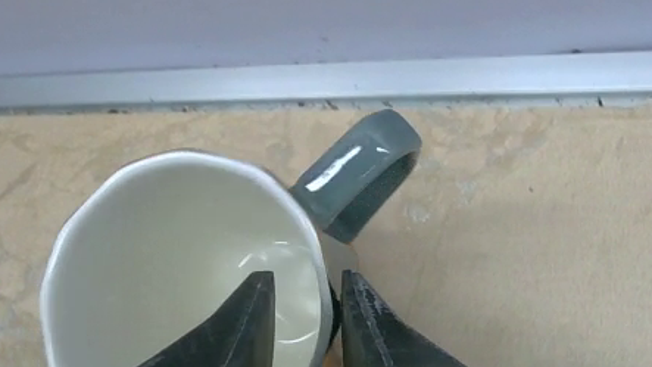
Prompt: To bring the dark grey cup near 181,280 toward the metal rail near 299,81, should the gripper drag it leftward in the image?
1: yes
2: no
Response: 2

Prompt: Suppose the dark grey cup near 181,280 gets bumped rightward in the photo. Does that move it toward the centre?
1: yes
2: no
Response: 1

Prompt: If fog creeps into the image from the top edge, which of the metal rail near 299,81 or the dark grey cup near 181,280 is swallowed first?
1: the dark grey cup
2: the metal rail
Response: 2

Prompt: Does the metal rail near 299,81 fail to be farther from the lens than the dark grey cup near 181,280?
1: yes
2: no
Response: 2

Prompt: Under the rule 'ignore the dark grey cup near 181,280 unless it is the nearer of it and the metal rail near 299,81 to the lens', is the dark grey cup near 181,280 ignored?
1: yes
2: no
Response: 2

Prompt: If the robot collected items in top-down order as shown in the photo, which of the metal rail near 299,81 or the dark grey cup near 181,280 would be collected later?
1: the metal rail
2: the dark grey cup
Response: 2

